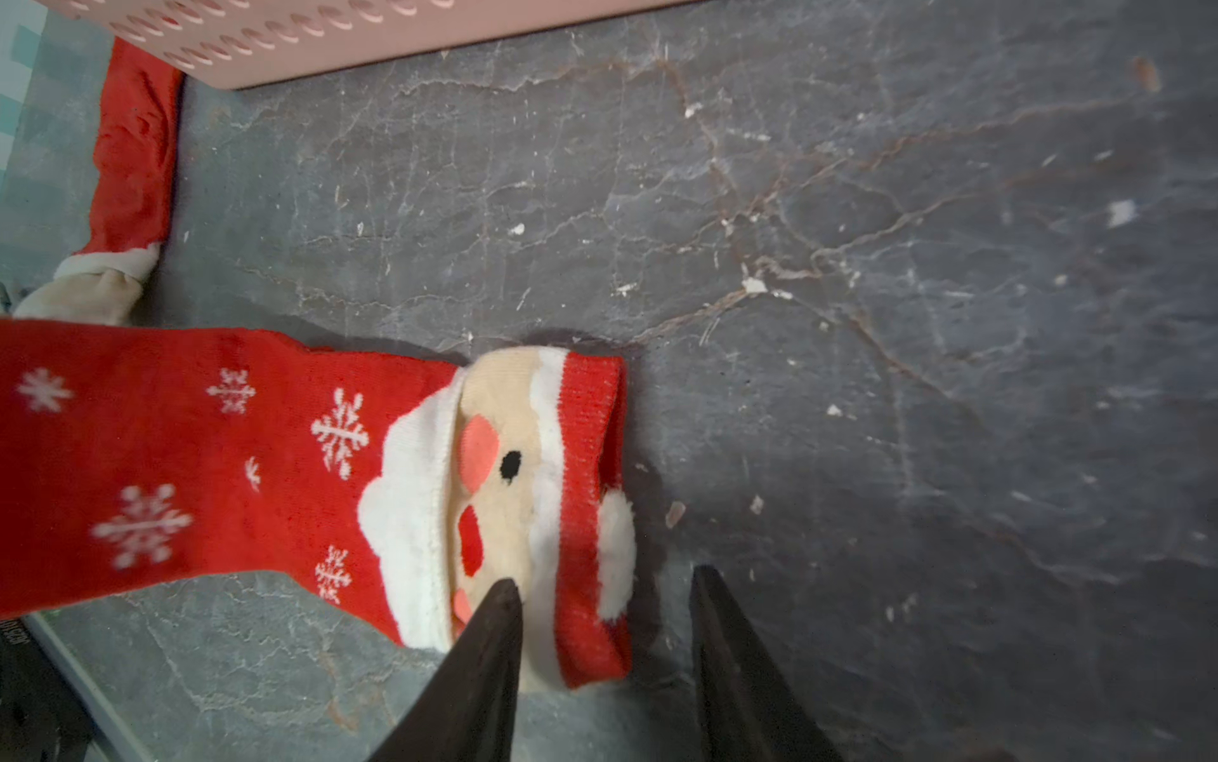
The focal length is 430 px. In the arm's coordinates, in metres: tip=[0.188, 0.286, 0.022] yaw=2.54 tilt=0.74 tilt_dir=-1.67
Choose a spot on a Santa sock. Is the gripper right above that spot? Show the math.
Santa sock: pixel (95, 289)
Spot straight below the gripper: (601, 612)
Offset right in the picture ≈ -0.264 m
Offset up in the picture ≈ 0.103 m
Picture right, in the arm's axes = (cos(yaw), sin(yaw)) = (cos(2.54), sin(2.54)) = (-0.824, 0.566)
Picture up, in the arm's axes = (-sin(yaw), cos(yaw)) = (-0.566, -0.824)
Move = offset right × picture right + offset up × picture up = -0.264 × (-0.824, 0.566) + 0.103 × (-0.566, -0.824) = (0.159, -0.234) m
Goal = tip + move = (0.188, 0.286) + (0.159, -0.234) = (0.347, 0.052) m
Length of the move = √(0.159² + (-0.234)²) = 0.283 m
Lined up (within 0.02 m)? 0.283 ≥ 0.02, so no
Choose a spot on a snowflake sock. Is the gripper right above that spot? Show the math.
Snowflake sock: pixel (222, 451)
Spot straight below the gripper: (601, 612)
Offset right in the picture ≈ -0.137 m
Offset up in the picture ≈ 0.032 m
Picture right, in the arm's axes = (cos(yaw), sin(yaw)) = (cos(2.54), sin(2.54)) = (-0.824, 0.566)
Picture up, in the arm's axes = (-sin(yaw), cos(yaw)) = (-0.566, -0.824)
Move = offset right × picture right + offset up × picture up = -0.137 × (-0.824, 0.566) + 0.032 × (-0.566, -0.824) = (0.095, -0.104) m
Goal = tip + move = (0.188, 0.286) + (0.095, -0.104) = (0.283, 0.182) m
Length of the move = √(0.095² + (-0.104)²) = 0.141 m
Lined up (within 0.02 m)? 0.141 ≥ 0.02, so no
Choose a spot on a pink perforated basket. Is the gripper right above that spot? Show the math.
Pink perforated basket: pixel (238, 43)
Spot straight below the gripper: (601, 612)
Offset right in the picture ≈ -0.151 m
Offset up in the picture ≈ 0.181 m
Picture right, in the arm's axes = (cos(yaw), sin(yaw)) = (cos(2.54), sin(2.54)) = (-0.824, 0.566)
Picture up, in the arm's axes = (-sin(yaw), cos(yaw)) = (-0.566, -0.824)
Move = offset right × picture right + offset up × picture up = -0.151 × (-0.824, 0.566) + 0.181 × (-0.566, -0.824) = (0.022, -0.235) m
Goal = tip + move = (0.188, 0.286) + (0.022, -0.235) = (0.210, 0.051) m
Length of the move = √(0.022² + (-0.235)²) = 0.236 m
Lined up (within 0.02 m)? 0.236 ≥ 0.02, so no
